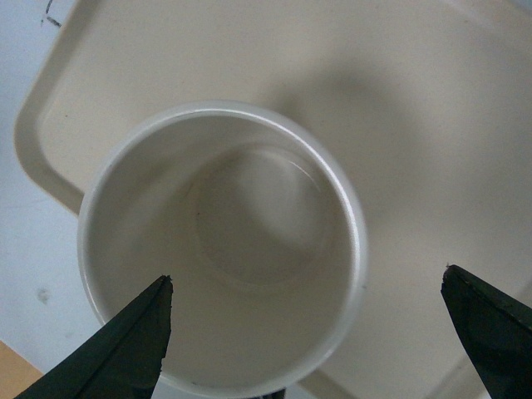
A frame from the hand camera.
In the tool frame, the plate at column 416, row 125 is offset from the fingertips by 70 mm to the right, 19 mm up and 95 mm forward.
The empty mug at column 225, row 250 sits 191 mm from the camera.
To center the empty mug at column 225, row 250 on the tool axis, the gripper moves 32 mm to the left and 49 mm down.
